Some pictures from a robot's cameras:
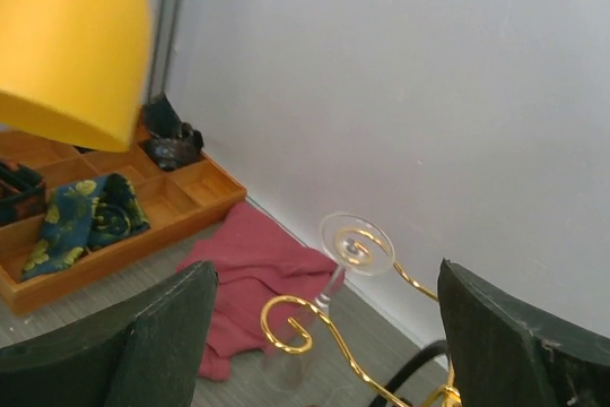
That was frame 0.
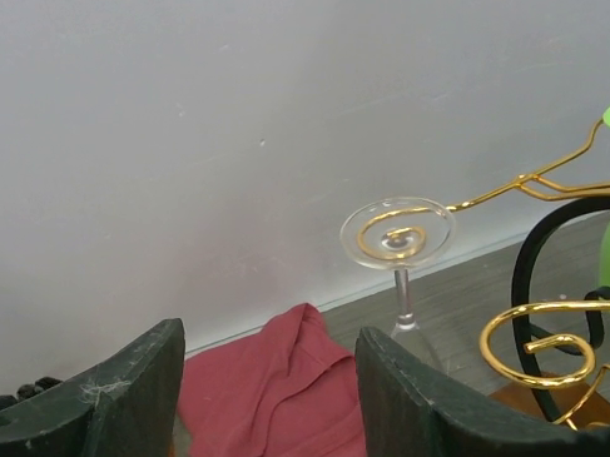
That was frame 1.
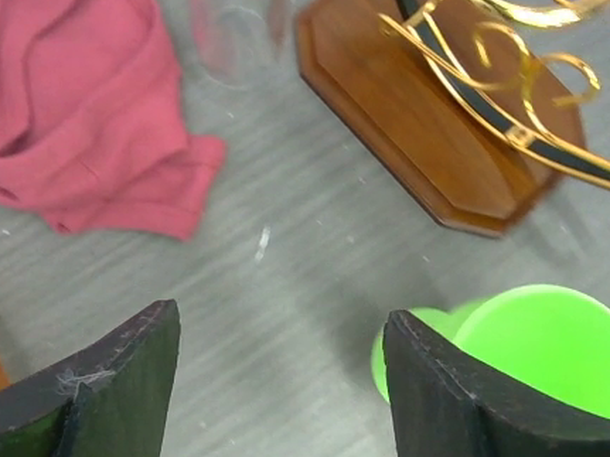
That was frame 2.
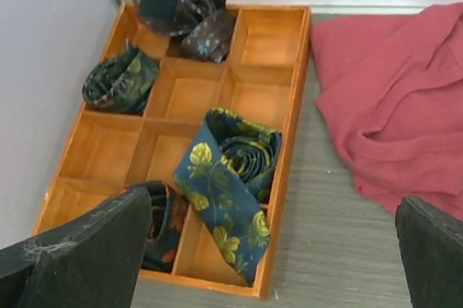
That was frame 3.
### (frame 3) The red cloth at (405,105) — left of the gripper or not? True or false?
False

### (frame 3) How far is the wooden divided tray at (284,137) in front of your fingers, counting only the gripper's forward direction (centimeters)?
22.1

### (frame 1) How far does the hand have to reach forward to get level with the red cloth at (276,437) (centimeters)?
10.4

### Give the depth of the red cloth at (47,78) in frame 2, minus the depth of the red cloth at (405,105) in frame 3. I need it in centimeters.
-10.8

